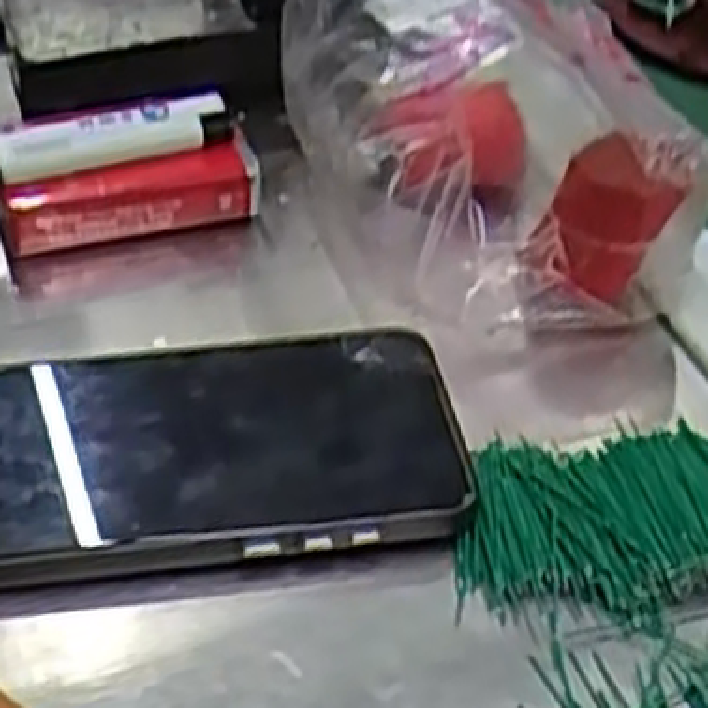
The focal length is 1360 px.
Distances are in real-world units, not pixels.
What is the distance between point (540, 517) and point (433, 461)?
32 mm

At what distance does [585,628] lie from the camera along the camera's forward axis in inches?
13.35

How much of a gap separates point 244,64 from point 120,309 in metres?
0.13

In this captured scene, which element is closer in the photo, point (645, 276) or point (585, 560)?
point (585, 560)

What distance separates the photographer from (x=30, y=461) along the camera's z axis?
36.2 centimetres

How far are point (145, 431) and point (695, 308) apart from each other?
0.596 feet

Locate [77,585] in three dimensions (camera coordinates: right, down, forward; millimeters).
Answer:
(-71, 59, 345)

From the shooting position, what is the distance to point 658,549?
35.1 centimetres

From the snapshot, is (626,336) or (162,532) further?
(626,336)

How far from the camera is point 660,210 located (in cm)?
42.0

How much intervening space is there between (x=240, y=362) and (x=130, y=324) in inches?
3.70

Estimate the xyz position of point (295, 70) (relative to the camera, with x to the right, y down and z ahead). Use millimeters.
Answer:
(-21, -101, 485)

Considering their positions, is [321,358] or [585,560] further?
[321,358]

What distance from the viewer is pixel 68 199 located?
0.45 meters

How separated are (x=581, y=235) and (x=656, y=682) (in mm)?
153

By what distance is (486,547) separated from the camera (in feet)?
1.16

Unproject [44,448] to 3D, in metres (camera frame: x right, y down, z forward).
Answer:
(-0.083, 0.025, 0.363)

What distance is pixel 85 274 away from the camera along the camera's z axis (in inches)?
18.40

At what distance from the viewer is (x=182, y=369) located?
0.40m

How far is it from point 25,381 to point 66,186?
8.8 centimetres

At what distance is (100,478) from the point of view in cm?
35.8
